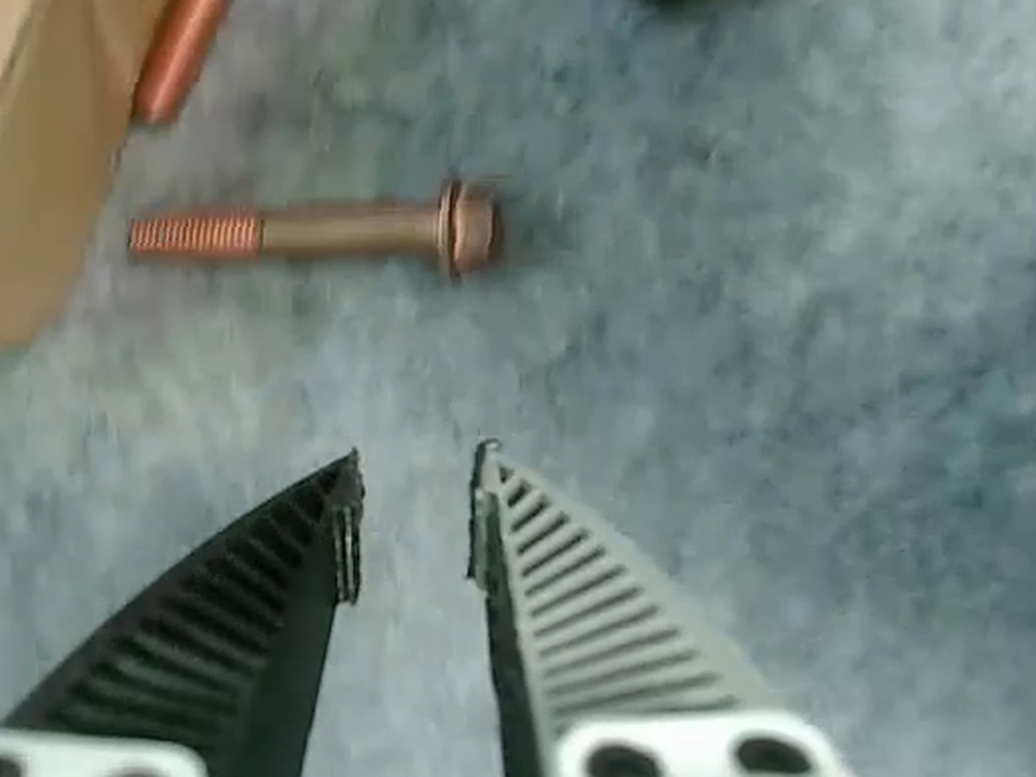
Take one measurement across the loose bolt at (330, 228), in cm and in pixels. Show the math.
True size ≈ 7.9 cm
Endpoints: (131, 228), (498, 228)
Size in pixels = 498 − 131 = 367 px
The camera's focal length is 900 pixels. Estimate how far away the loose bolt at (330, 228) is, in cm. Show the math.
Depth = focal length × true size / size in pixels = 900 × 7.9 / 367 = 19.4 cm
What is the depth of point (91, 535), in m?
0.215
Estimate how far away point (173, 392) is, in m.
0.204
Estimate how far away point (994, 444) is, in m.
0.174
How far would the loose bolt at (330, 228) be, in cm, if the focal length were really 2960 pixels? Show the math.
Depth = focal length × true size / size in pixels = 2960 × 7.9 / 367 = 63.7 cm
